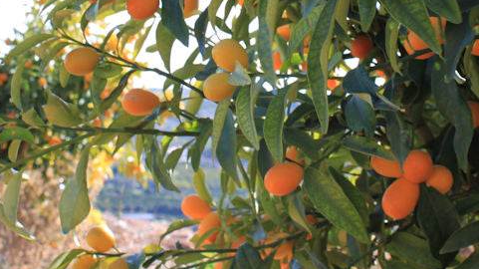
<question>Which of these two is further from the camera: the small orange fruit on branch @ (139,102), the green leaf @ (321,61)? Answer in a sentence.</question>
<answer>Ranking the small orange fruit on branch @ (139,102) and the green leaf @ (321,61) by depth, the farther comes out as the small orange fruit on branch.</answer>
